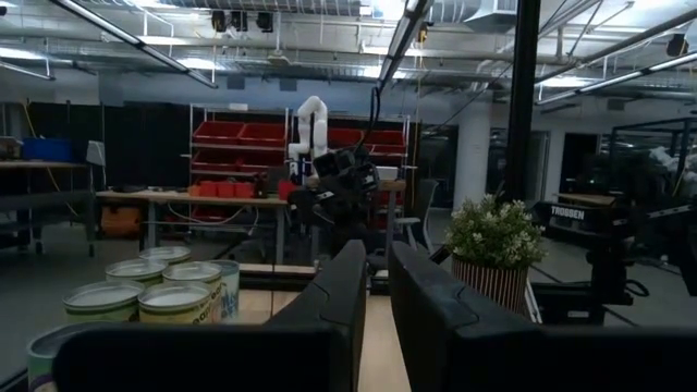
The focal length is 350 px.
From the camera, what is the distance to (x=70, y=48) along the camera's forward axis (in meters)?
3.981

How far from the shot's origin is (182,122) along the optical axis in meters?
3.485

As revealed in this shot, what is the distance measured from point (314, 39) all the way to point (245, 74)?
1.123 meters

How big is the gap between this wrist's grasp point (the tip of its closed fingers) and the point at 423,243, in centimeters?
341.2

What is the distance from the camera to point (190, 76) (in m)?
4.469

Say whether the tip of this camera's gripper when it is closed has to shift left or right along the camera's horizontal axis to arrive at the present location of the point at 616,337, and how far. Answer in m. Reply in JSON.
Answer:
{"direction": "right", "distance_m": 0.017}

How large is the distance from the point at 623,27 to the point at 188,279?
459.3cm

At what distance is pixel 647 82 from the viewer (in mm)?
4325

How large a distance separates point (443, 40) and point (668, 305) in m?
3.231

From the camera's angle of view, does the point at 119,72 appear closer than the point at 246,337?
No

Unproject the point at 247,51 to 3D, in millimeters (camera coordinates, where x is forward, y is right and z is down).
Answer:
(4079, -1199, -1718)

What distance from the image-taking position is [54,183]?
3.169 metres

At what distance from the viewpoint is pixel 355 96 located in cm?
465.9

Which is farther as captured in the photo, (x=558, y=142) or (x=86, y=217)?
(x=558, y=142)

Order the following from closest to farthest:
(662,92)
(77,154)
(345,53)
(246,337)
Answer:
(246,337), (77,154), (345,53), (662,92)

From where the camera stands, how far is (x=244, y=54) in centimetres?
409.8

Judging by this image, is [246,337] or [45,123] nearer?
[246,337]

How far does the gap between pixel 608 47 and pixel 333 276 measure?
476.7cm

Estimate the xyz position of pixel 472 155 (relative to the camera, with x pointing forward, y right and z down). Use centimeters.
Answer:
(453.3, 156.0, -57.0)

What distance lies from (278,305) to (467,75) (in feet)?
14.273

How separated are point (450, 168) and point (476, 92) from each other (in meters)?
1.056

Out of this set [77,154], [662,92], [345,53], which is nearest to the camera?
[77,154]

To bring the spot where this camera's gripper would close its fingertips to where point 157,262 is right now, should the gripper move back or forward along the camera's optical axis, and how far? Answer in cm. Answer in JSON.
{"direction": "forward", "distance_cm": 35.4}

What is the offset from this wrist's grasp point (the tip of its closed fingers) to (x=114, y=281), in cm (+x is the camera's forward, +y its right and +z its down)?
(28.0, -27.3, 7.2)

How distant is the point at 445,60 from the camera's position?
13.971ft

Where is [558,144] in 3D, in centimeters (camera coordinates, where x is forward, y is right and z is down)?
(446.4, 264.3, -70.4)

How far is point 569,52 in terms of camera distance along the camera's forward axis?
3728 millimetres
